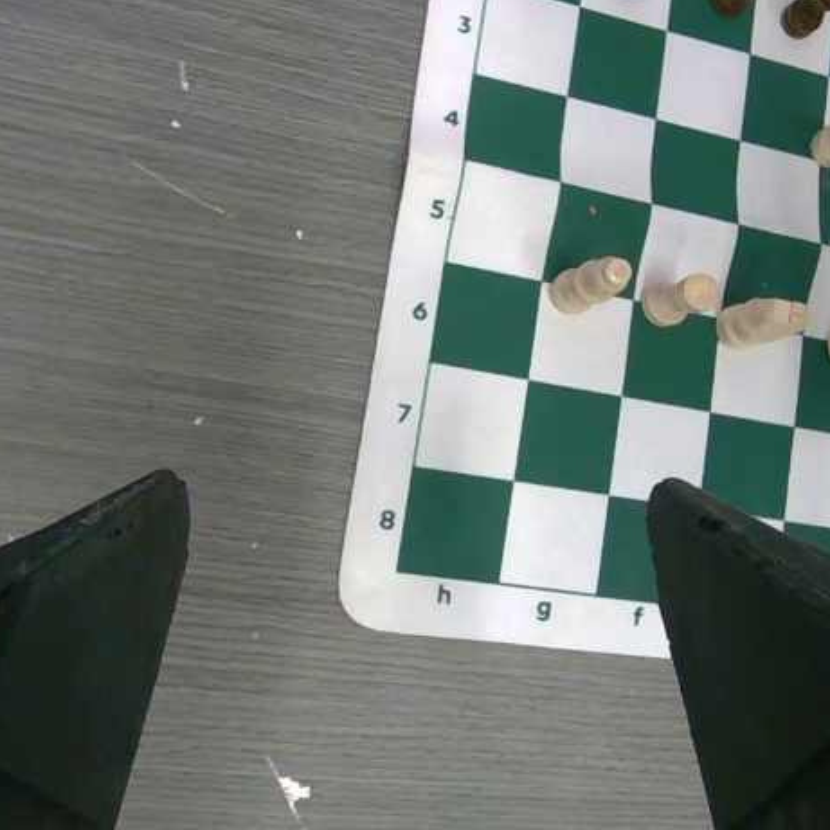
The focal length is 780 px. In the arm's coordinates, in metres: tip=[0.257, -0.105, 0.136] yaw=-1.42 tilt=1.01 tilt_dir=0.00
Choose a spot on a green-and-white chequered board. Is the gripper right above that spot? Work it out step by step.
Green-and-white chequered board: pixel (622, 114)
Spot straight below the gripper: (338, 497)
Offset right in the image ~ 0.105 m
Offset up in the image ~ 0.145 m
Image right, in the arm's axes = (cos(yaw), sin(yaw)) = (cos(-1.42), sin(-1.42)) = (0.150, -0.989)
Image up, in the arm's axes = (-sin(yaw), cos(yaw)) = (0.989, 0.150)
Move = offset right * image right + offset up * image up = 0.105 * (0.150, -0.989) + 0.145 * (0.989, 0.150) = (0.159, -0.082) m
Target = tip + move = (0.257, -0.105) + (0.159, -0.082) = (0.416, -0.187) m
Length of the move = sqrt(0.159**2 + (-0.082)**2) = 0.179 m
Lined up (within 0.02 m)? 0.179 >= 0.02, so no
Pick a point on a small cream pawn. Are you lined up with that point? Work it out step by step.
Small cream pawn: pixel (584, 285)
Spot straight below the gripper: (338, 497)
Offset right in the image ~ 0.077 m
Offset up in the image ~ 0.070 m
Image right, in the arm's axes = (cos(yaw), sin(yaw)) = (cos(-1.42), sin(-1.42)) = (0.150, -0.989)
Image up, in the arm's axes = (-sin(yaw), cos(yaw)) = (0.989, 0.150)
Move = offset right * image right + offset up * image up = 0.077 * (0.150, -0.989) + 0.070 * (0.989, 0.150) = (0.081, -0.066) m
Target = tip + move = (0.257, -0.105) + (0.081, -0.066) = (0.338, -0.171) m
Length of the move = sqrt(0.081**2 + (-0.066)**2) = 0.104 m
Lined up (within 0.02 m)? 0.104 >= 0.02, so no
